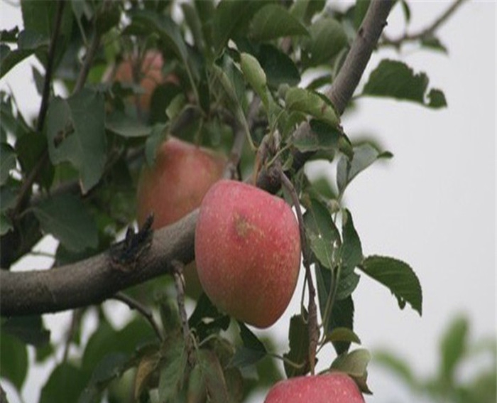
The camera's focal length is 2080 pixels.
### Distance of the knot on branch @ <132, 246> from the lens (cm)? Roughly is fine.
Around 108 cm

### For this photo, is pixel <145, 113> or pixel <294, 270> closer to the camera?
Pixel <294, 270>

### the depth at the blurry background apple @ <177, 187> (cm)? Roughly is fine.
Around 121 cm

